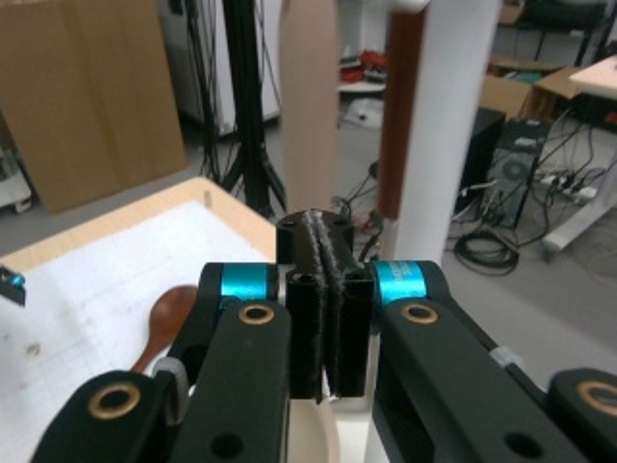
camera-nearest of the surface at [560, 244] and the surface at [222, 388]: the surface at [222, 388]
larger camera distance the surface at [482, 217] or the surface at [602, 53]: the surface at [602, 53]
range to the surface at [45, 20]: 1.5 metres
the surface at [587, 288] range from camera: 1.5 metres
